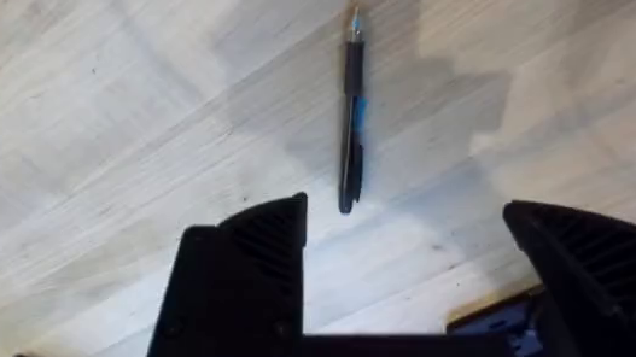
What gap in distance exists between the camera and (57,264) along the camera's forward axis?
0.35 meters

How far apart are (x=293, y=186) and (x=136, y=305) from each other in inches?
7.13

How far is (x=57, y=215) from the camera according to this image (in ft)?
1.08

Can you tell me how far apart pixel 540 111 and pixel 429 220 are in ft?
0.36

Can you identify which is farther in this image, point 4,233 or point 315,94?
point 4,233

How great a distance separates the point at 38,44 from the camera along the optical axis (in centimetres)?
27.2

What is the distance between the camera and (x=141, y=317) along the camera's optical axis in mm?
383

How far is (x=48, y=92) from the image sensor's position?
28.6cm

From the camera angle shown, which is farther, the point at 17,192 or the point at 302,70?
the point at 17,192

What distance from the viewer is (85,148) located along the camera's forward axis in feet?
1.00

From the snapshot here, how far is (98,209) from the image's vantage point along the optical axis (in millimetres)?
329

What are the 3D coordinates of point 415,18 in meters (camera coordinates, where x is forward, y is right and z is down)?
(0.272, 0.060, -0.098)

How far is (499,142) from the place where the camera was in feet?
1.03

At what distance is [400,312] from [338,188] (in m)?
0.14

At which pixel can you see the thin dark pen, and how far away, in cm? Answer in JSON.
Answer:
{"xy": [350, 113], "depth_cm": 29.3}

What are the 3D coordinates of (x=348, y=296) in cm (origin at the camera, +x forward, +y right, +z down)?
(37.9, 2.6, 10.2)

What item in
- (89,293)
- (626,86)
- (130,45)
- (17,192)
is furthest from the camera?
(89,293)

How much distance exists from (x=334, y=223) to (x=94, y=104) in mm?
190
